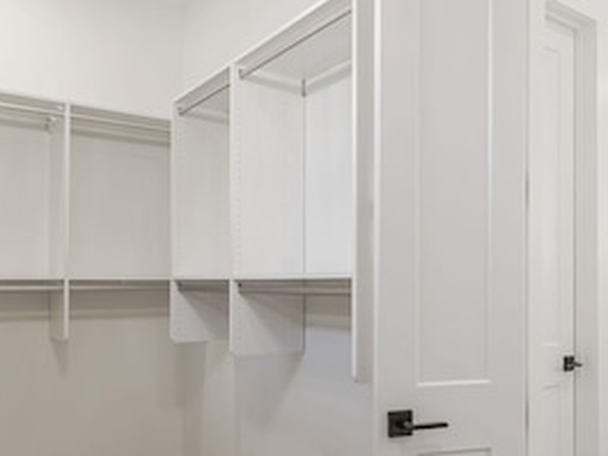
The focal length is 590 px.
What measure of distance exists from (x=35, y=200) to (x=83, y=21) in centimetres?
107

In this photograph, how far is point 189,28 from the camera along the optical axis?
3635mm

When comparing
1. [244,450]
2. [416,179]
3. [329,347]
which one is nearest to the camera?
[416,179]

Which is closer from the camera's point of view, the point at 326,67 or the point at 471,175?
the point at 471,175

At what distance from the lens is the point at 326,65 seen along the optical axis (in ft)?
8.44

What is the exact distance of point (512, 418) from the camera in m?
1.68

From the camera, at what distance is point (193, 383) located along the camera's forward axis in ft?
11.1

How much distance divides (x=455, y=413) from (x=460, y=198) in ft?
1.95

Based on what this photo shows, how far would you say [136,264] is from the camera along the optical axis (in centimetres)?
337

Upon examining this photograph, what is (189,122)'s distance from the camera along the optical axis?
304 centimetres

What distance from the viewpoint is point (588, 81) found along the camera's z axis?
8.95ft

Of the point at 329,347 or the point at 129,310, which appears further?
the point at 129,310

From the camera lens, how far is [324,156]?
2583mm

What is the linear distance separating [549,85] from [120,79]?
89.8 inches

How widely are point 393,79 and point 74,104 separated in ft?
6.29

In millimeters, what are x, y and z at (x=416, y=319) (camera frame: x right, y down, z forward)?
(295, 252, 1591)

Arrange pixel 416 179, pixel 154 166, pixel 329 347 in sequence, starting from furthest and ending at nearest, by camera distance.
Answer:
pixel 154 166 > pixel 329 347 > pixel 416 179

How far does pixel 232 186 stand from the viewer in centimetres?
248

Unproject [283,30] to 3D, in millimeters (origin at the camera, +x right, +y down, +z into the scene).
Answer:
(-87, -705, 2180)

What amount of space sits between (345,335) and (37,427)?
6.07 ft

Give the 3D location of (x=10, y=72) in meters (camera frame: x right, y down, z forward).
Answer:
(-1.58, -0.82, 3.07)

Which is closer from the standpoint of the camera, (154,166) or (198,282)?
(198,282)

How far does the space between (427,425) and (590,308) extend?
144 cm
